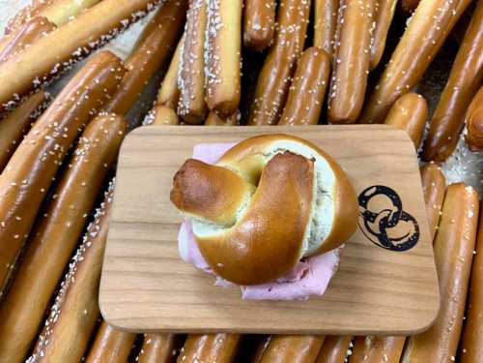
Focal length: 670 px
How wide do my fingers need to spread to hold the salted pretzel stick @ (307, 89), in cm?
2.6 centimeters

Who's farther from the camera here, the pink meat filling @ (272, 290) or the salted pretzel stick @ (307, 89)?
the salted pretzel stick

Whats the length of the wooden serving board @ (210, 306)
I need it in cm.
21.0 centimeters

Determine the length of the pink meat filling @ (272, 290). I need it in cm.
11.6 centimeters

Do you know how wide the soft pretzel sandwich @ (266, 206) is, in cm?
10.1 centimeters

